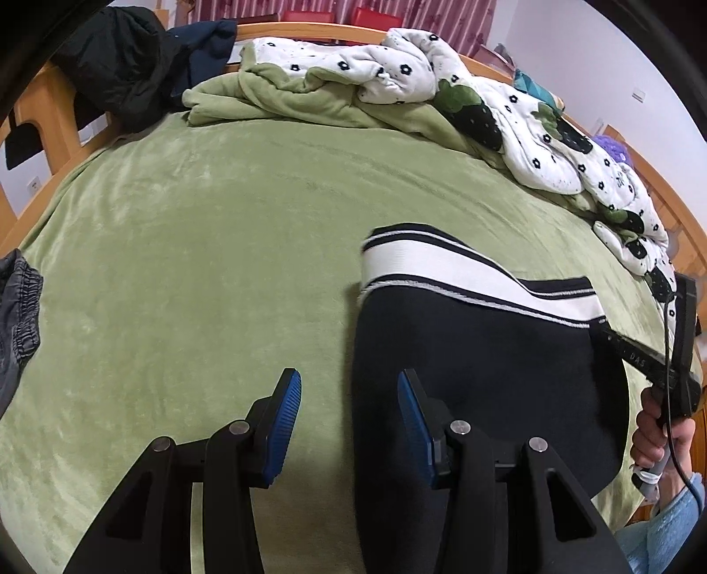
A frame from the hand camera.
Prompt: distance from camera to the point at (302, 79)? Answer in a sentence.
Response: The camera is separated from the point at (302, 79) by 41.3 cm.

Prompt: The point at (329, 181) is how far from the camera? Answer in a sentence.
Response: The point at (329, 181) sits 35.7 cm from the camera.

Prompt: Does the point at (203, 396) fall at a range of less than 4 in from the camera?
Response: No.

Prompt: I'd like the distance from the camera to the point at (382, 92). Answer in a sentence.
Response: The range from the camera to the point at (382, 92) is 43.7 cm.

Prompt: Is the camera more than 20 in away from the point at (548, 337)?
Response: No.

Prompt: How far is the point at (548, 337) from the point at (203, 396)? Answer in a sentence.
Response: Between the point at (548, 337) and the point at (203, 396), the distance is 30.1 cm.

